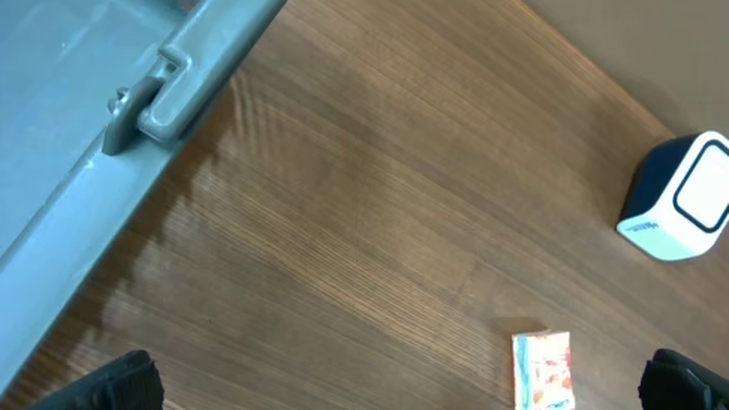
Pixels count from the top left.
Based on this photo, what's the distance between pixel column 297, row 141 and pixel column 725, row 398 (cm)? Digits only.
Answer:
37.9
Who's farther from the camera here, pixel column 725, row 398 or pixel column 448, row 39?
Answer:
pixel column 448, row 39
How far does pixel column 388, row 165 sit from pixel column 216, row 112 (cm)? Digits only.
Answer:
15.2
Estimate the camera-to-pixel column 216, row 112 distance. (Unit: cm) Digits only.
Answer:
40.4
